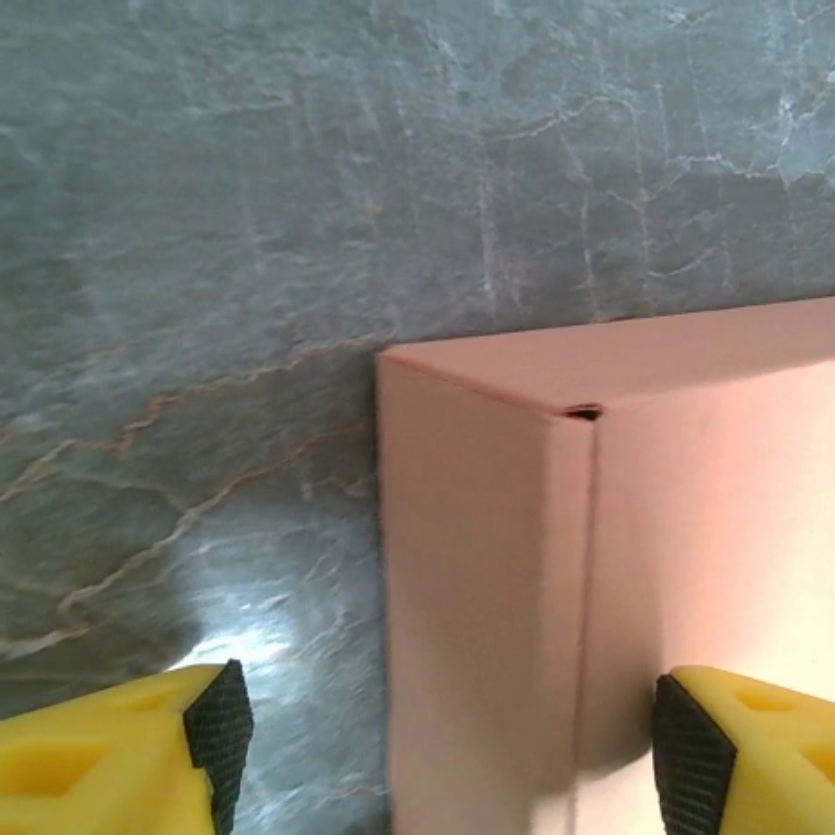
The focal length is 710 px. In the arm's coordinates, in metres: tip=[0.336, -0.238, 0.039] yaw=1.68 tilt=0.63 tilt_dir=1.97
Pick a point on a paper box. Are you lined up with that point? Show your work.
Paper box: pixel (778, 492)
Spot straight below the gripper: (450, 698)
Offset right in the image: about 0.046 m
Offset up in the image: about 0.023 m
Image right, in the arm's axes = (cos(yaw), sin(yaw)) = (cos(1.68), sin(1.68)) = (-0.109, 0.994)
Image up, in the arm's axes = (-sin(yaw), cos(yaw)) = (-0.994, -0.109)
Move = offset right * image right + offset up * image up = 0.046 * (-0.109, 0.994) + 0.023 * (-0.994, -0.109) = (-0.028, 0.043) m
Goal = tip + move = (0.336, -0.238) + (-0.028, 0.043) = (0.308, -0.195) m
Length of the move = sqrt((-0.028)^2 + 0.043^2) = 0.051 m
Lined up (within 0.02 m)? 0.051 >= 0.02, so no
